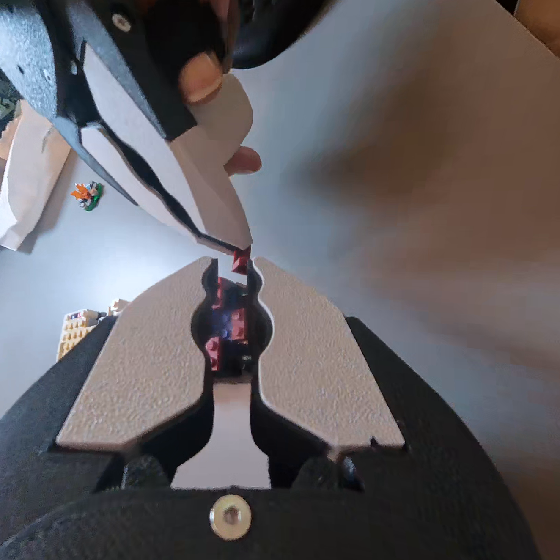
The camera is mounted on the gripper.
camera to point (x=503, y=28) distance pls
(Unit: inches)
I'd estimate 6.6 inches.

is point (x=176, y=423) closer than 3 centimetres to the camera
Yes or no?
No

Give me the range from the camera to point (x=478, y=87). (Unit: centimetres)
About 16.4 centimetres.

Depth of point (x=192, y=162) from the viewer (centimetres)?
The camera is 12.4 centimetres from point (x=192, y=162).

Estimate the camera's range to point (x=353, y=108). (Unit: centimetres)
Its depth is about 19.6 centimetres.

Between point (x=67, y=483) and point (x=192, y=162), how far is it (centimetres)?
~10.6 centimetres

